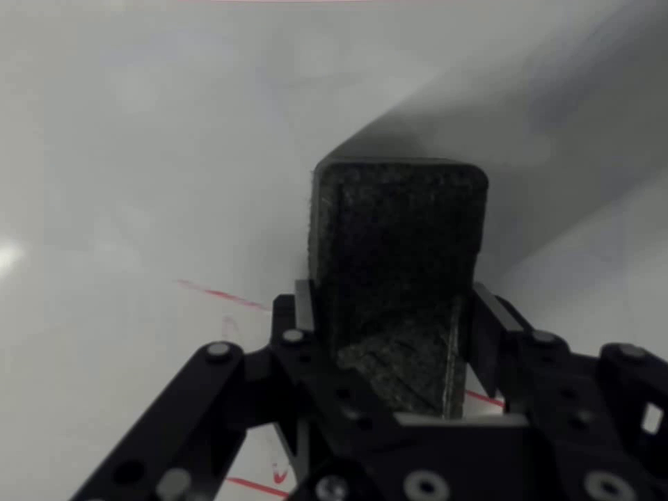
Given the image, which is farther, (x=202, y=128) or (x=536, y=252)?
(x=536, y=252)

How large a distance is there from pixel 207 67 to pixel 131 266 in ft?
0.237

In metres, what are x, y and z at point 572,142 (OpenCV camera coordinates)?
(0.088, -0.040, 0.186)

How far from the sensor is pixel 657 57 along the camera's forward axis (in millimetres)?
178

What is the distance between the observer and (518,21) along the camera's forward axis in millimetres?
172

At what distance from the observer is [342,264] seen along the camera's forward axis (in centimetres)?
14.1

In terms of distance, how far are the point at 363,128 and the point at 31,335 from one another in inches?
5.33

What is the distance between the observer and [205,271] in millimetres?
168

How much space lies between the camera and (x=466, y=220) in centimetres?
14.4

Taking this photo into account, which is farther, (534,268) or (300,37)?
(534,268)

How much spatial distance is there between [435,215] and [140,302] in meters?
0.105

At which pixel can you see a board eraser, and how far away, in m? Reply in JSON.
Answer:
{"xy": [401, 229], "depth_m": 0.142}

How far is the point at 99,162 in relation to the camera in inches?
5.83

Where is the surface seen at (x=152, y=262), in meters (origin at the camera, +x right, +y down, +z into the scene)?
(-0.064, 0.004, 0.163)

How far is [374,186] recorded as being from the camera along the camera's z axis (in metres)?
0.136

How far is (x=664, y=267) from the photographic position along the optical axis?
0.204m

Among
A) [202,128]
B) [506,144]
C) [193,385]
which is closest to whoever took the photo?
[193,385]
